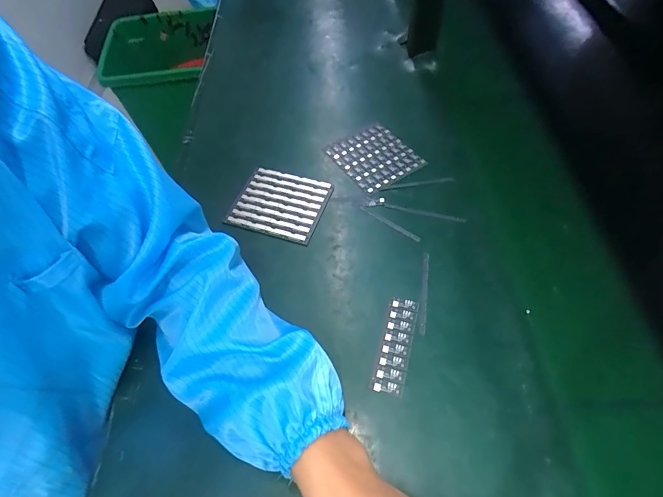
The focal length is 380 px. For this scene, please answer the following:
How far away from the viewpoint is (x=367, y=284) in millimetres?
408

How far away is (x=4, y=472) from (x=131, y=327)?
0.413 ft

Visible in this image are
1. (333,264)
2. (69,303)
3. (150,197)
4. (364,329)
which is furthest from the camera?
(333,264)

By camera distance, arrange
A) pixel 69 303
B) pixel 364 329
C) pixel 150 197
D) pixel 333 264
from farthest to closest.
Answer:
pixel 333 264, pixel 364 329, pixel 150 197, pixel 69 303

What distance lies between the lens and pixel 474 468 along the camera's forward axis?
1.002 ft

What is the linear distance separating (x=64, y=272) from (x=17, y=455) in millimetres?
121

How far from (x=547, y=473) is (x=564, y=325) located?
137 mm

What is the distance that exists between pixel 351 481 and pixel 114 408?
0.763ft

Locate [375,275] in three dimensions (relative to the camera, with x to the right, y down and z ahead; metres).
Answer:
(0.048, 0.029, 0.414)

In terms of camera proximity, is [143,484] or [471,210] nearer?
[143,484]

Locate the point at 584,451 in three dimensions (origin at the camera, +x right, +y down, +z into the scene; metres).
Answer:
(0.210, 0.169, 0.316)

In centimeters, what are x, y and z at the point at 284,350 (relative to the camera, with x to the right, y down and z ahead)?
(-3.6, 7.8, 29.2)

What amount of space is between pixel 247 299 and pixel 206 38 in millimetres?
611

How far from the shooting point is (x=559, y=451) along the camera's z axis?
0.31 m

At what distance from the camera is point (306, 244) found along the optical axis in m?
0.43

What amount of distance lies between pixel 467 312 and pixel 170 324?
282 millimetres

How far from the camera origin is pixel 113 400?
34.9 centimetres

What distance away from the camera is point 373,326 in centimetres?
37.6

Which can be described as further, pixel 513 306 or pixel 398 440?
pixel 513 306

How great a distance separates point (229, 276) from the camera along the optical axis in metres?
0.32

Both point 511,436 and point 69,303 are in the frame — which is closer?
point 69,303

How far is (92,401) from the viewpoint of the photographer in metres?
0.33

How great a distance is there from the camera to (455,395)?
33.9 cm
